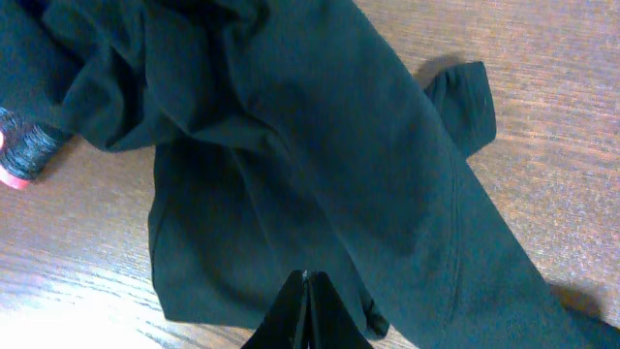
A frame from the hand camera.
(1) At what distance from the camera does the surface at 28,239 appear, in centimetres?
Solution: I'd say 22.8 cm.
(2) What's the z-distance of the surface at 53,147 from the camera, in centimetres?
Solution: Roughly 22.4 cm.
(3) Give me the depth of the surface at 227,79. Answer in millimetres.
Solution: Approximately 192 mm.
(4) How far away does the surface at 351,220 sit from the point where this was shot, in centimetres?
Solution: Close to 16.1 cm.
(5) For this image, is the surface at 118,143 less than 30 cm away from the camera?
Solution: Yes
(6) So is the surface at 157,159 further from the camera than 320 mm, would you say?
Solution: No
